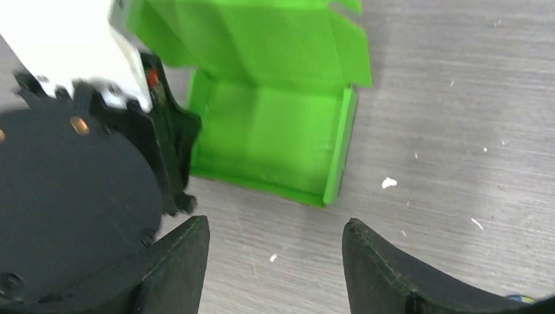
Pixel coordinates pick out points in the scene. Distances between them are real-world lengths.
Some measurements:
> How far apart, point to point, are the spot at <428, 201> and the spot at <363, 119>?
Looks like 7.5 centimeters.
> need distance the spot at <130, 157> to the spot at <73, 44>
About 5.2 centimeters.
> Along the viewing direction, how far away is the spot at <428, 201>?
That's 27.4 centimeters.
